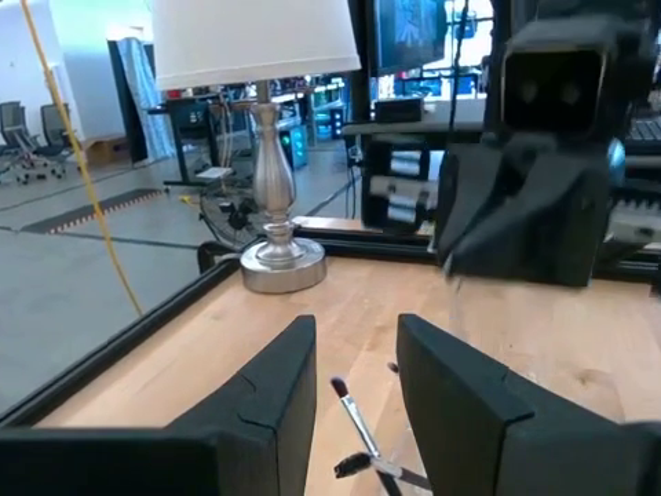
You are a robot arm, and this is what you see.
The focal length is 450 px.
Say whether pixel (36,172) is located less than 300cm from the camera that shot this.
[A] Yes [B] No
B
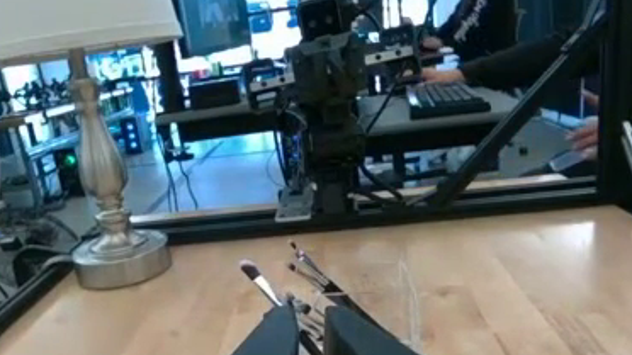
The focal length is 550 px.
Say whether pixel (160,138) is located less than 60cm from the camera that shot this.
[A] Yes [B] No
B
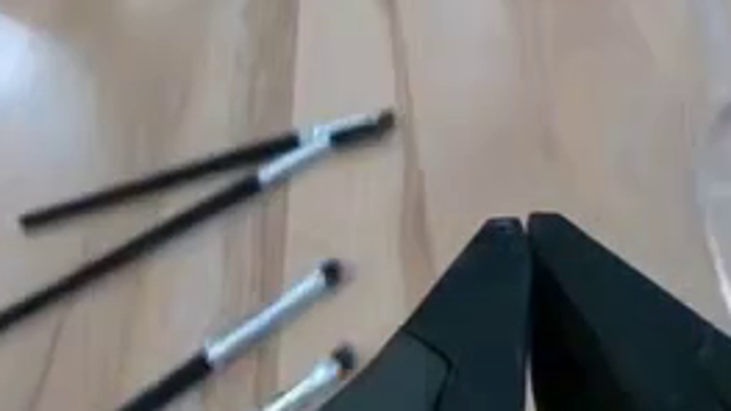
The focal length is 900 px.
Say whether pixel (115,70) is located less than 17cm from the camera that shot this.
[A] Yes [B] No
B
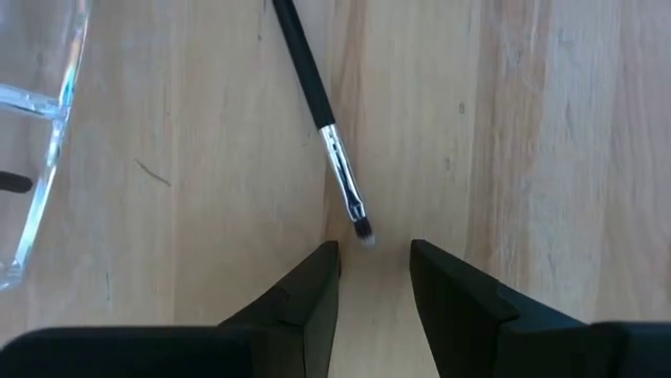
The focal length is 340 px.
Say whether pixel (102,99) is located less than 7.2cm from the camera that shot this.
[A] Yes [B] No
B
